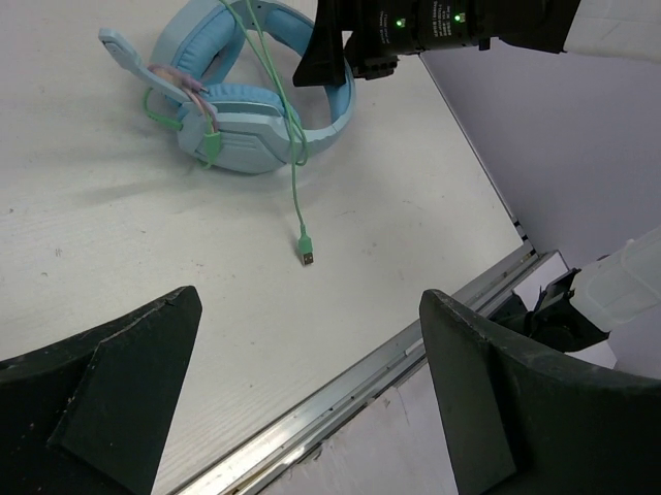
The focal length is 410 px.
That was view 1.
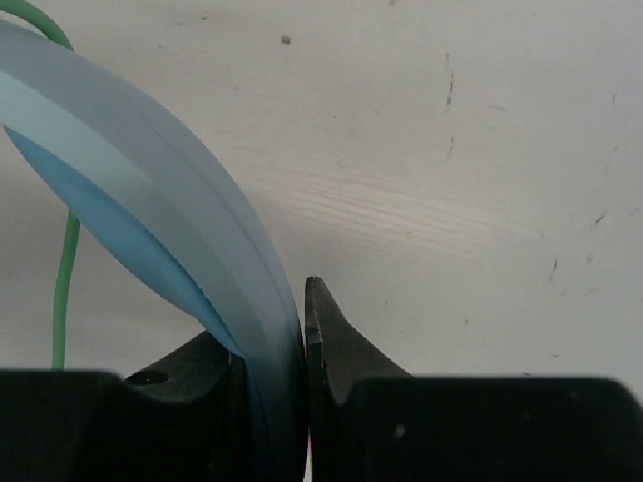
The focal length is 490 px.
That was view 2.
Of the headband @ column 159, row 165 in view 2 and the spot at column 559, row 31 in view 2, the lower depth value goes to the headband @ column 159, row 165 in view 2.
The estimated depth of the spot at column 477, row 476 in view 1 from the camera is 95mm.
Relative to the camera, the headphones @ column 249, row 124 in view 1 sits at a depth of 351mm.
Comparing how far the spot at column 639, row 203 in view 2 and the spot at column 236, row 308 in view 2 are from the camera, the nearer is the spot at column 236, row 308 in view 2.
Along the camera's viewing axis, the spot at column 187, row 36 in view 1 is 348mm out.
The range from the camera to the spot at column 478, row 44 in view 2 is 316mm.
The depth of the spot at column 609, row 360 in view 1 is 709mm.
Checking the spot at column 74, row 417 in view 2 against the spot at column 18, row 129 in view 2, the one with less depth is the spot at column 74, row 417 in view 2.
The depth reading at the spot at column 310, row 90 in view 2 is 317mm.
